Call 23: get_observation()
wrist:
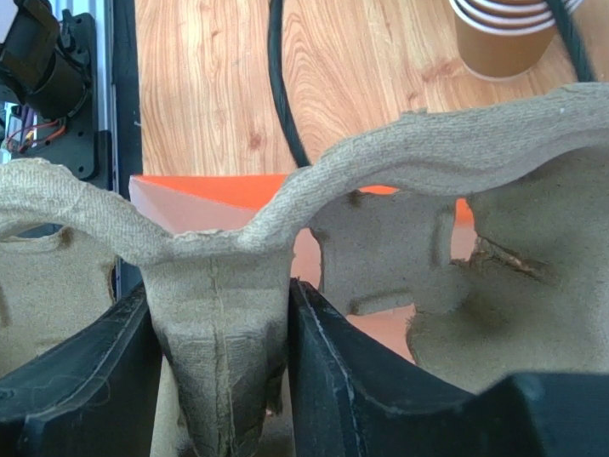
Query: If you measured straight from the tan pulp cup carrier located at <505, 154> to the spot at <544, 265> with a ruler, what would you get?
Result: Roughly 55 mm in a straight line.
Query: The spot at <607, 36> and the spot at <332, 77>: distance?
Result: 216 mm
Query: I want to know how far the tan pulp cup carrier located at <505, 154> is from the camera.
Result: Depth: 106 mm.
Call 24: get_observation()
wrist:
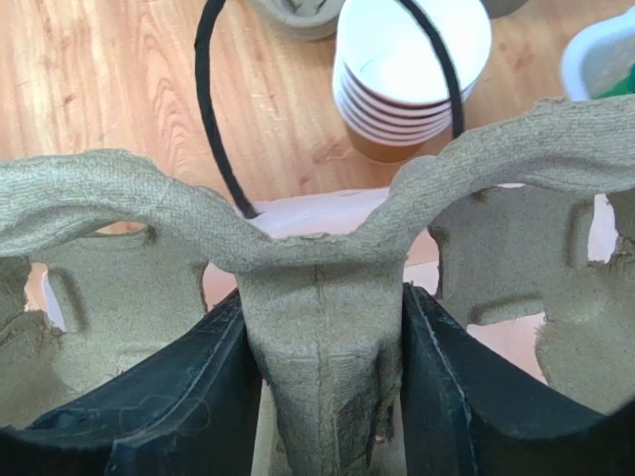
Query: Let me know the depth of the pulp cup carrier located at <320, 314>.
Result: Approximately 108 mm.
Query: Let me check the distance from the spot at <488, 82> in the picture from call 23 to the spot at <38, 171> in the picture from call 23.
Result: ~450 mm
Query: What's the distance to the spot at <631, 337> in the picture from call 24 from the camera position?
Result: Depth: 154 mm.
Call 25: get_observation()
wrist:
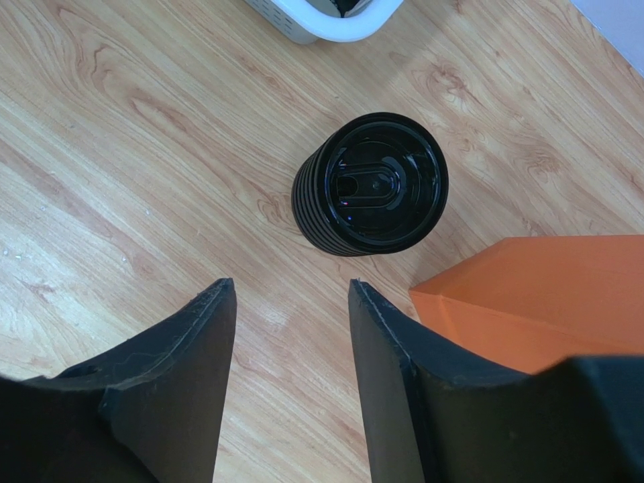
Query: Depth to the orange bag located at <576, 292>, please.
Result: It's 246 mm away.
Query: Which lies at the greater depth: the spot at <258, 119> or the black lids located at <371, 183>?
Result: The spot at <258, 119>, by depth.
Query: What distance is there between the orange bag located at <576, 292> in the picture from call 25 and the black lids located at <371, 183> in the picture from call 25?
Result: approx 135 mm
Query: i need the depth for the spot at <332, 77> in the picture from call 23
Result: Depth: 510 mm.
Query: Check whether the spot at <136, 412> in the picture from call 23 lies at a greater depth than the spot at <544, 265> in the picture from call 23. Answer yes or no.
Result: no
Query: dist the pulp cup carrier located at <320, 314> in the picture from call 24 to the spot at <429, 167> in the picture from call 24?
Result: Around 31 mm.
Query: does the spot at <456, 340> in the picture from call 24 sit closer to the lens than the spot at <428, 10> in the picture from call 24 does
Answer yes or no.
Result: yes
